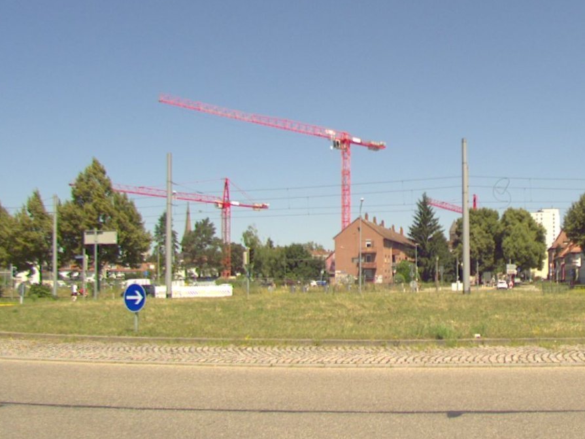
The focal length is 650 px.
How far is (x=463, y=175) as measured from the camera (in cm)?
3509

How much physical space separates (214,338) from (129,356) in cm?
179

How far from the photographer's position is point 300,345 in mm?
11916

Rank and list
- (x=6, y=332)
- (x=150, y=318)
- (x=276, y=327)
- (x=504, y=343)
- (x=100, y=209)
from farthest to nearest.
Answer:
(x=100, y=209) → (x=150, y=318) → (x=6, y=332) → (x=276, y=327) → (x=504, y=343)

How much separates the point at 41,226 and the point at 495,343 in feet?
258

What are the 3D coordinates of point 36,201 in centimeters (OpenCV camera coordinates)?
(-2959, -188, 8367)

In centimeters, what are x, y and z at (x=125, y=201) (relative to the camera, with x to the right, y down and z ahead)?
(-1833, -181, 7780)

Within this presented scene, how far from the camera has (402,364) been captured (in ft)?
31.5

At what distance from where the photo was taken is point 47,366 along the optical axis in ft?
36.6

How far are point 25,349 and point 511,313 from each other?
11.4 metres

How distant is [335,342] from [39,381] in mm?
4727

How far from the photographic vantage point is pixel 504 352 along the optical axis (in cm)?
1006

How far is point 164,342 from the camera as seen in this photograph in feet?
42.7

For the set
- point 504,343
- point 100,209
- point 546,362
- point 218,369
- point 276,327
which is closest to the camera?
point 546,362

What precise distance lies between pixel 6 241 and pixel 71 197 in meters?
11.9

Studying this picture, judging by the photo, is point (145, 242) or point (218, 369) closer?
point (218, 369)

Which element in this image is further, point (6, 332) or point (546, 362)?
point (6, 332)

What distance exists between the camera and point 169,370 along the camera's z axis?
10.3m

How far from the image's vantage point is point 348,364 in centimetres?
982

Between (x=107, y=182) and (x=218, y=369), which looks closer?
(x=218, y=369)

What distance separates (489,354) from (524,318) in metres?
5.63

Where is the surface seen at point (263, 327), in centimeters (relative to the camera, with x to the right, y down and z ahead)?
(-60, 230, 1449)

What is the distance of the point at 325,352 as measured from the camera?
1095cm
